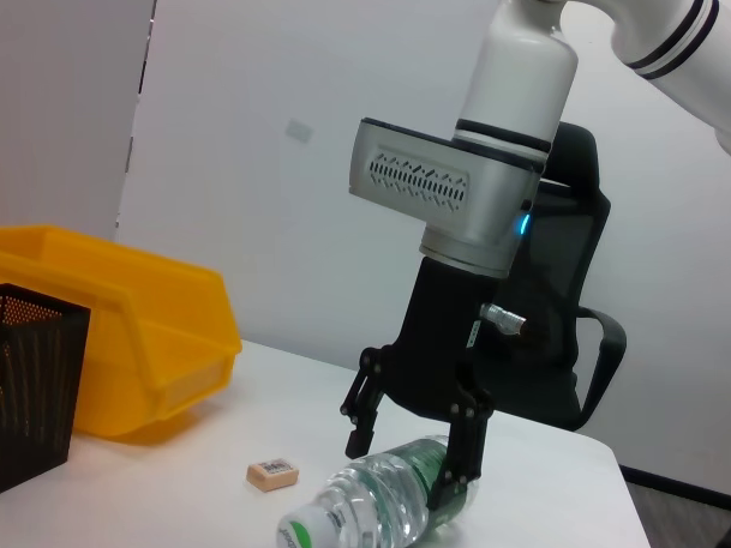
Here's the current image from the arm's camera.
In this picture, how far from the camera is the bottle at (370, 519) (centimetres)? 42.3 cm
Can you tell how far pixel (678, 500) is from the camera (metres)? 2.626 m
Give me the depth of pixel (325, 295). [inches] 35.2 in
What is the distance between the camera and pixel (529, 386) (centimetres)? 208.8 cm
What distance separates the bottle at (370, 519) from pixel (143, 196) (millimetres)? 583 mm
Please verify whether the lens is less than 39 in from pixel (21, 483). Yep
